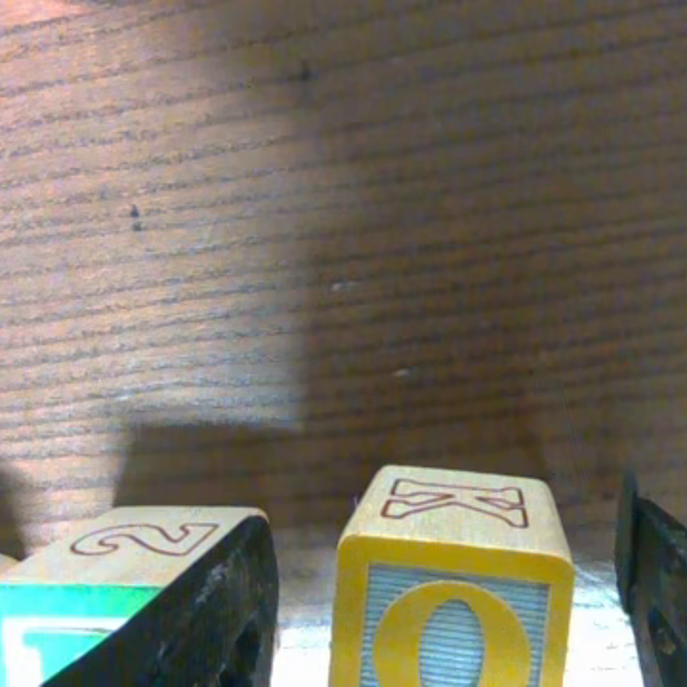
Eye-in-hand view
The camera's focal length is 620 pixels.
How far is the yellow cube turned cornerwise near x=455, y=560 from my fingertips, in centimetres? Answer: 2.0
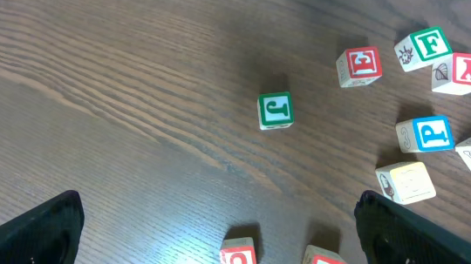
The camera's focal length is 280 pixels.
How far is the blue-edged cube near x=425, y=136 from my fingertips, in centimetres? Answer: 24.0
